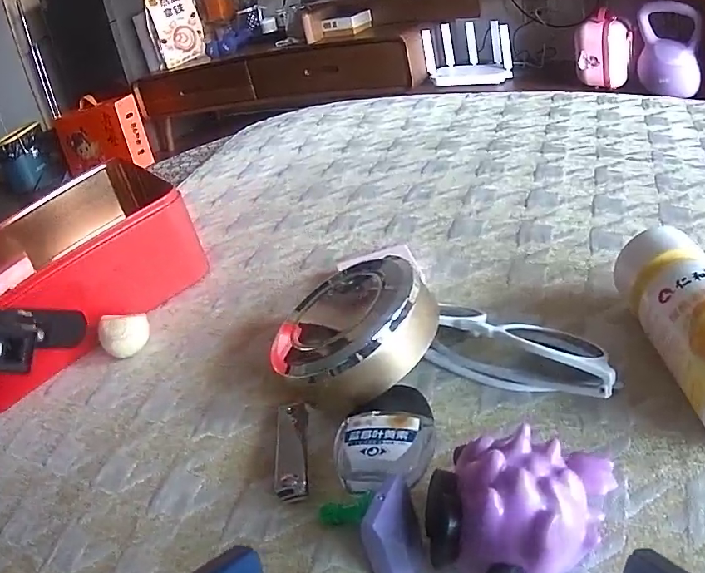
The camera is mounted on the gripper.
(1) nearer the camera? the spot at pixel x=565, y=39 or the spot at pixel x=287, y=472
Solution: The spot at pixel x=287, y=472, I think.
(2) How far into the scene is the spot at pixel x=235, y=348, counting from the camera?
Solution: I'd estimate 33.4 cm.
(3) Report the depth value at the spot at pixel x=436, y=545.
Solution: I'd estimate 17.1 cm.
